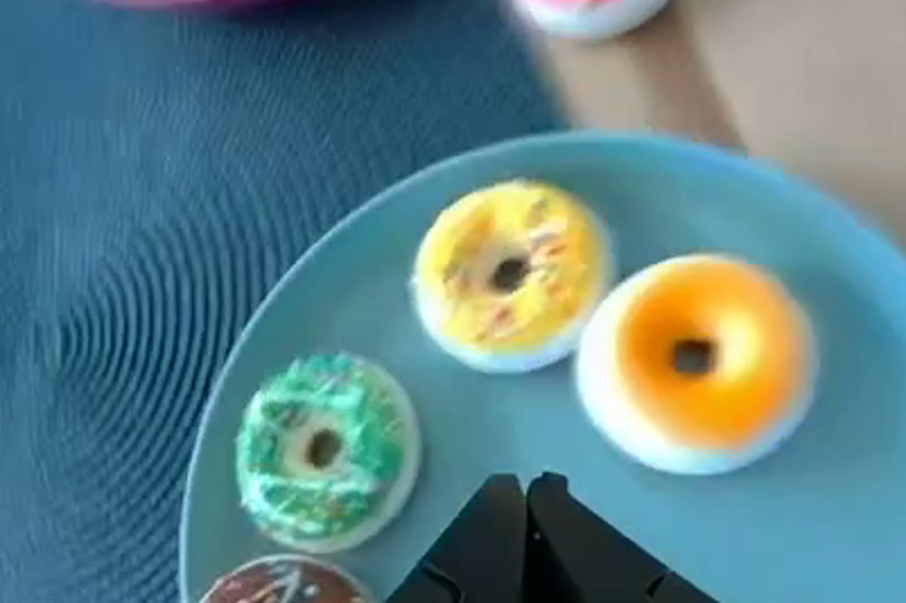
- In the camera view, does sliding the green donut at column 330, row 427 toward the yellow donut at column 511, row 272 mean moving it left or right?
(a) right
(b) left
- a
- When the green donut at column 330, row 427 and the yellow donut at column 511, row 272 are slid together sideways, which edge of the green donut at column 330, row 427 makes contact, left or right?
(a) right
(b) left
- a
